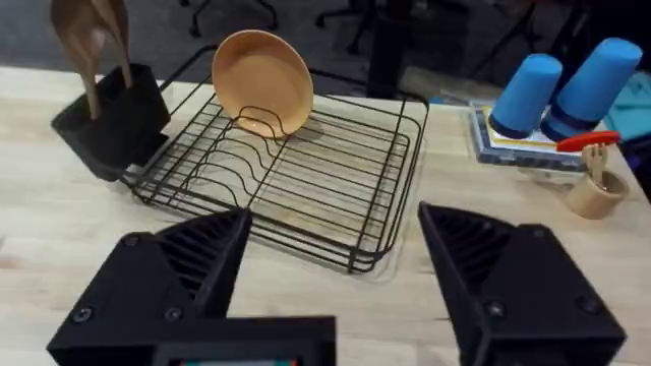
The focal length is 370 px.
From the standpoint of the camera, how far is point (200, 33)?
7.814 ft

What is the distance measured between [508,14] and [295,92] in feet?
9.481

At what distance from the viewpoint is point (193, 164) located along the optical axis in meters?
0.600

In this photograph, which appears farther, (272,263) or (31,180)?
(31,180)

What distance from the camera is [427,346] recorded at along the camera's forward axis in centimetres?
44.5

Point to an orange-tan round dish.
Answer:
[262, 83]

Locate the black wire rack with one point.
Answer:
(295, 183)

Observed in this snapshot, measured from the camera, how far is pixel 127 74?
21.49 inches

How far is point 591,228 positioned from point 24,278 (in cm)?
79.1

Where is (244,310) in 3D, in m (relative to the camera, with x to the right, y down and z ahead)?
(-0.106, 0.166, 0.462)

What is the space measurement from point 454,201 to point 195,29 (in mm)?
2295

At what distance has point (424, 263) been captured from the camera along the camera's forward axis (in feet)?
1.677

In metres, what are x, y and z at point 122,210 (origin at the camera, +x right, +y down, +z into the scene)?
(-0.302, 0.049, 0.542)

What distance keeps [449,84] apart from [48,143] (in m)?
1.934

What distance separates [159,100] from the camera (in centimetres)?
57.6

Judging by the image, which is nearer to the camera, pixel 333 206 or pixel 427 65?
pixel 333 206

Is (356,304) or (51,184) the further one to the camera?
(51,184)

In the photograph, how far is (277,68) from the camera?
591 millimetres

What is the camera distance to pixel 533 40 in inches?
96.23
